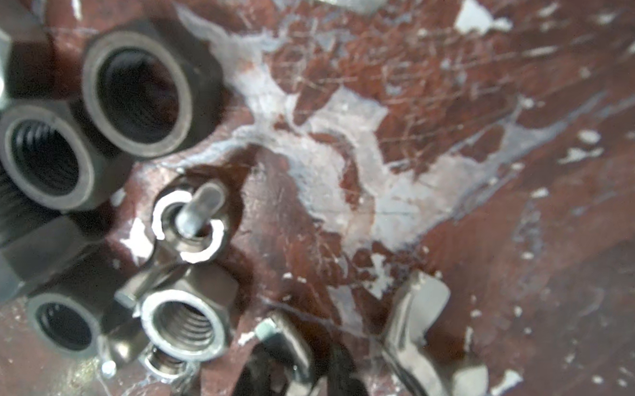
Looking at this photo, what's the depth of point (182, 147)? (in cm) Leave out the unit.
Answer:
6.2
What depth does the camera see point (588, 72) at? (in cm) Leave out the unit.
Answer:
6.4
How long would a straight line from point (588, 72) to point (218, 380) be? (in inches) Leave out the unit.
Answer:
4.9
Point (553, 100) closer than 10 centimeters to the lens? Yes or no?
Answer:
yes
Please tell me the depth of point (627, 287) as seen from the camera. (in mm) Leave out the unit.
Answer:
82
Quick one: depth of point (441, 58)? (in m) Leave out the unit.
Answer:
0.064
